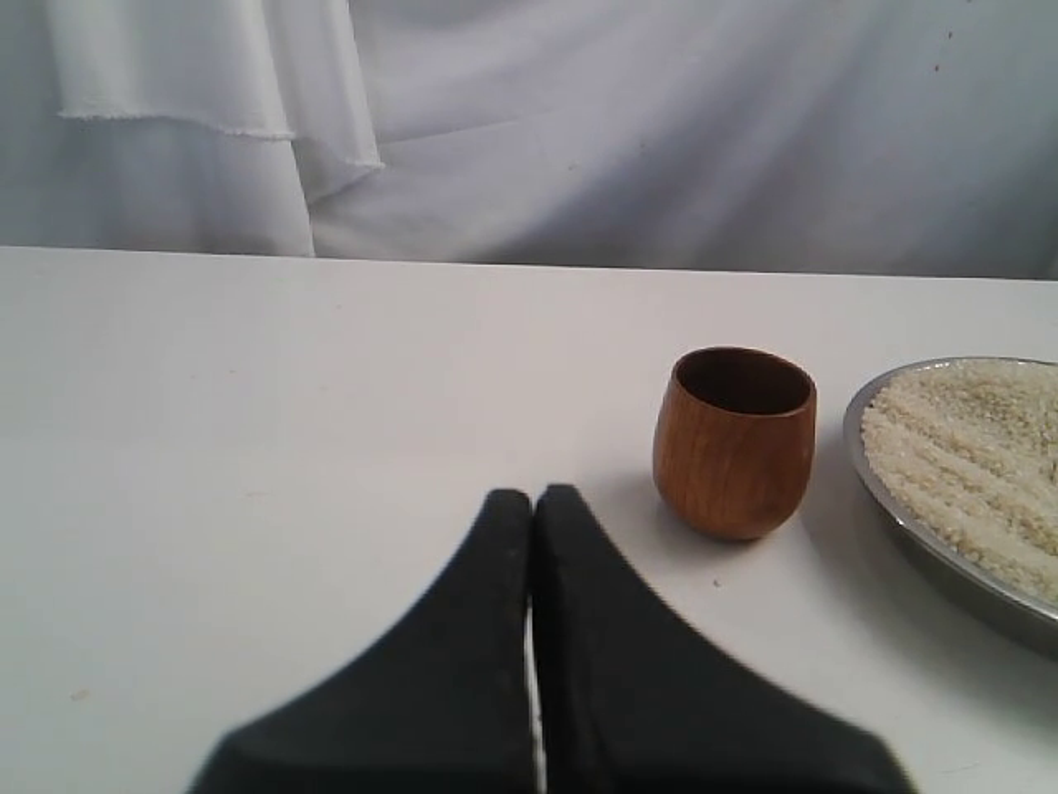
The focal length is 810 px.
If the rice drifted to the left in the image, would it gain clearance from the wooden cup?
No.
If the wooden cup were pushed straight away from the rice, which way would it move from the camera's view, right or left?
Left.
